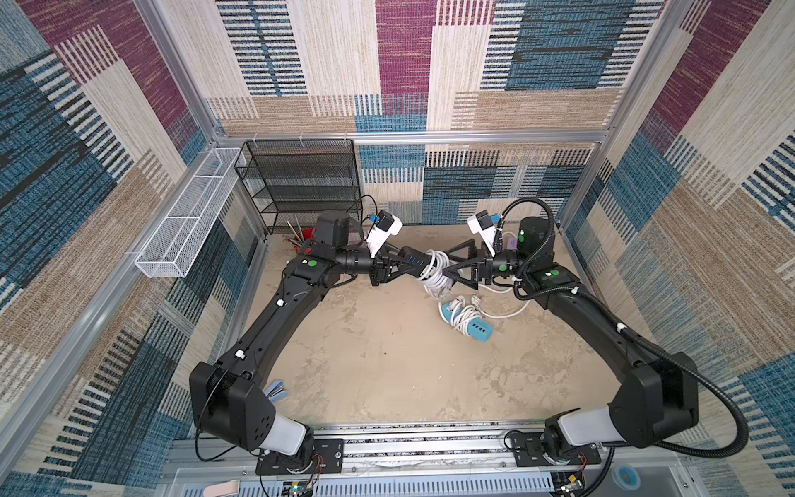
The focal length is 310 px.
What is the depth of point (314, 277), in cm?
54.3
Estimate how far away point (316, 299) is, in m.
0.55
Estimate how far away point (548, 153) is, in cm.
103.7
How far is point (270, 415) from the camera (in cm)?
46.6
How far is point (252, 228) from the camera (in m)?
1.20
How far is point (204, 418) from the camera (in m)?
0.43
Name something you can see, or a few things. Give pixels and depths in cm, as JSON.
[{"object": "black wire mesh shelf", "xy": [283, 178], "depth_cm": 110.2}, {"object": "teal power strip", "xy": [479, 329], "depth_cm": 88.9}, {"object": "white cord on teal strip", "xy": [456, 313], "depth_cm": 91.5}, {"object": "white wire mesh basket", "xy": [174, 248], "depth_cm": 72.0}]
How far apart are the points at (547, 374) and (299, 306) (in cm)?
72.1
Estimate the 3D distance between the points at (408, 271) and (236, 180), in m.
0.58
